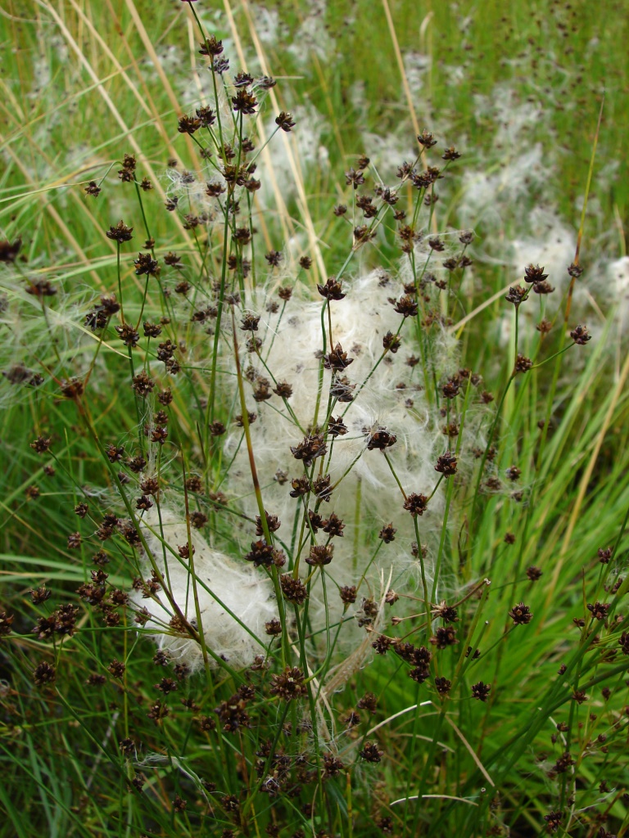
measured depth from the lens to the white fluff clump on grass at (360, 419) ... 13.4 in
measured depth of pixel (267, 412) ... 14.4 in
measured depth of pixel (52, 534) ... 17.7 in
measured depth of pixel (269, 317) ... 14.7 in
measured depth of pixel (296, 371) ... 14.4 in
